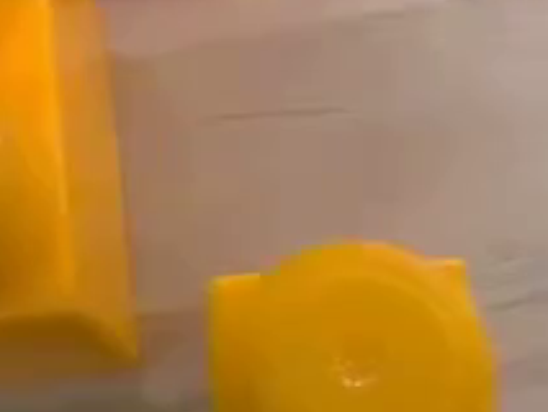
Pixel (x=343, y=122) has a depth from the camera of 15 centimetres.
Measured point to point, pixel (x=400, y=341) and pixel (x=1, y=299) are 5 centimetres apart.
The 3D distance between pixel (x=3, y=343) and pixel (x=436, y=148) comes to 8 centimetres.
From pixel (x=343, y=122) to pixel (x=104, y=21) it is 5 centimetres.
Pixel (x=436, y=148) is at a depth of 14 centimetres.
